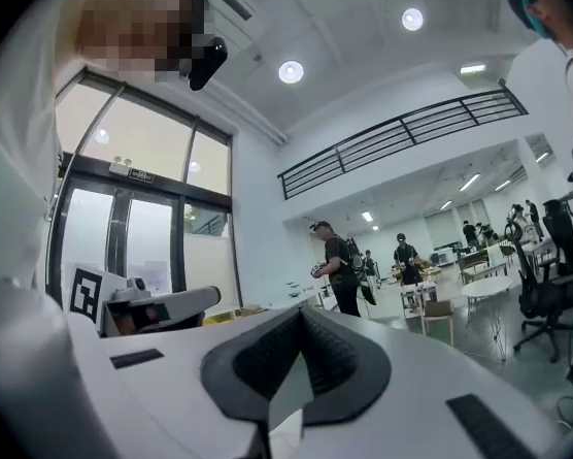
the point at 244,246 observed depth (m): 2.7
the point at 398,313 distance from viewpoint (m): 2.5
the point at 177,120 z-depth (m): 2.5
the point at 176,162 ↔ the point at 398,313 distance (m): 5.1
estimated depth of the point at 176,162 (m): 2.4
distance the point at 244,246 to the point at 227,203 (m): 0.9
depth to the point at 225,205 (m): 2.8
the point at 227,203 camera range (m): 2.9
